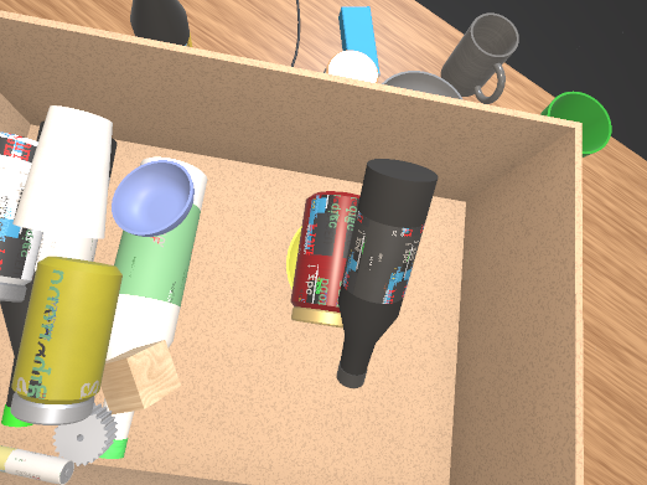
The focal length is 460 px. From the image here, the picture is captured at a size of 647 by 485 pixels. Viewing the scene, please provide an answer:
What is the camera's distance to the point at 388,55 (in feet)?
2.234

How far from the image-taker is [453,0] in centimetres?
156.0

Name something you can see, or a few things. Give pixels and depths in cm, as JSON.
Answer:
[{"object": "cup", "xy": [68, 175], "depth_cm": 34.5}, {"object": "bottle", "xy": [381, 258], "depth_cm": 39.1}, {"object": "mug", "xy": [479, 63], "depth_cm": 61.2}]

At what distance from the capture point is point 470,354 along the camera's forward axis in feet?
1.826

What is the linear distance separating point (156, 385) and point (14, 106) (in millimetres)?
389

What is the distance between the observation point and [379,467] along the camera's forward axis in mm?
544

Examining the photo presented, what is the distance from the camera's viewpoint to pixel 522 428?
0.434m

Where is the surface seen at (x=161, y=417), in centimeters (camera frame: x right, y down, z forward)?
(-18.8, 20.2, 51.7)

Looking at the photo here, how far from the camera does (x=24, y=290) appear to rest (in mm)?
387

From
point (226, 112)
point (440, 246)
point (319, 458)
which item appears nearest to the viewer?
point (226, 112)

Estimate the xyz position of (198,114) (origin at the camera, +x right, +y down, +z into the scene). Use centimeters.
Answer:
(-13.7, -14.0, 49.2)

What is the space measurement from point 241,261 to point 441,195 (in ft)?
0.934

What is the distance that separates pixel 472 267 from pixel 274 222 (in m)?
0.259

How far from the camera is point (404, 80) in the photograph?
64.5cm

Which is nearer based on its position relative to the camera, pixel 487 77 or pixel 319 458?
pixel 319 458

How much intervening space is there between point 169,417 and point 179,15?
0.444m

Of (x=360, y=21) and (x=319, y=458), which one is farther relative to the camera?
(x=360, y=21)

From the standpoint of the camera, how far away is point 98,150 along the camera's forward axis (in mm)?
361
